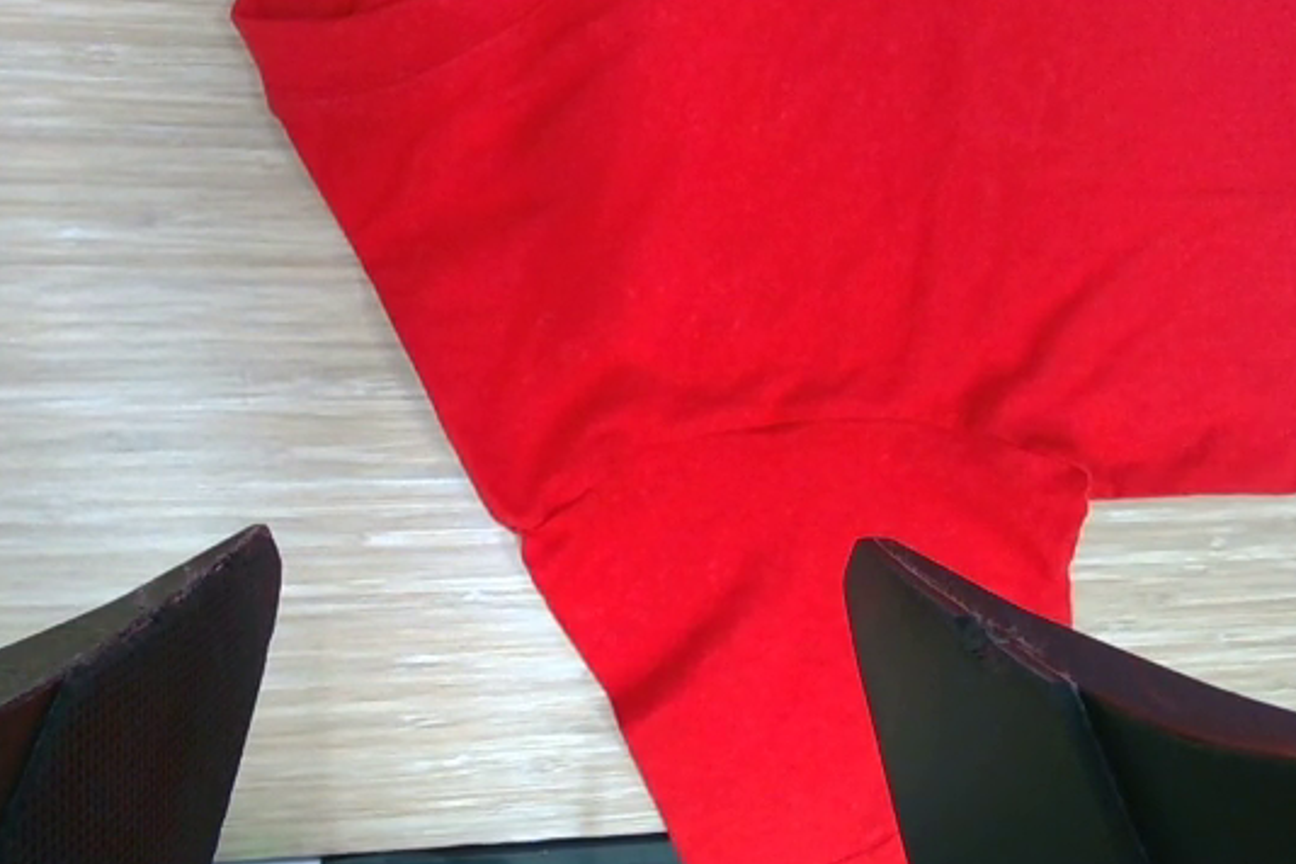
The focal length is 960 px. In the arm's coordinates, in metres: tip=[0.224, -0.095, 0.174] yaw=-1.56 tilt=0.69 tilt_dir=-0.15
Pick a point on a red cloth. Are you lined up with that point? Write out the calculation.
Red cloth: at (802, 200)
Where the gripper would land if lowered straight down: (507, 396)
Offset right in the image ≈ 0.096 m
Offset up in the image ≈ 0.062 m
Image right, in the arm's axes = (cos(yaw), sin(yaw)) = (cos(-1.56), sin(-1.56)) = (0.011, -1.000)
Image up, in the arm's axes = (-sin(yaw), cos(yaw)) = (1.000, 0.011)
Move = offset right * image right + offset up * image up = 0.096 * (0.011, -1.000) + 0.062 * (1.000, 0.011) = (0.063, -0.095) m
Target = tip + move = (0.224, -0.095) + (0.063, -0.095) = (0.287, -0.190) m
Length of the move = sqrt(0.063^2 + (-0.095)^2) = 0.114 m
Lined up (within 0.02 m)? 0.114 >= 0.02, so no
